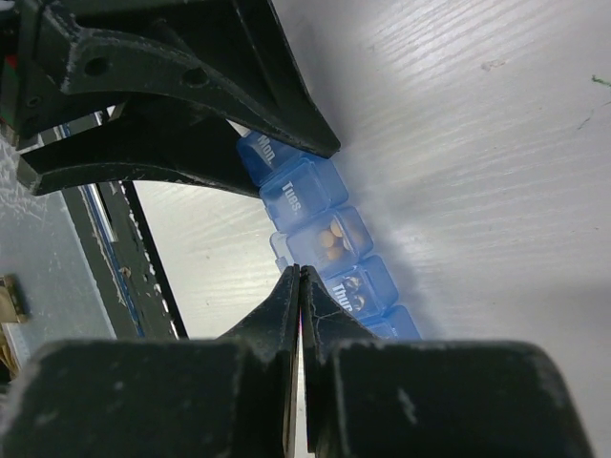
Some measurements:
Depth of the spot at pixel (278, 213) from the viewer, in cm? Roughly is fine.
19

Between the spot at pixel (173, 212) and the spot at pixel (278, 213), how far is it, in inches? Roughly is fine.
5

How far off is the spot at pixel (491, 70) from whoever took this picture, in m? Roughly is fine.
0.14

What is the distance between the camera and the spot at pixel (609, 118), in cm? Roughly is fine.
13

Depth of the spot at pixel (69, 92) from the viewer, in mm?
107

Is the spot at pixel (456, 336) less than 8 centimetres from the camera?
Nope

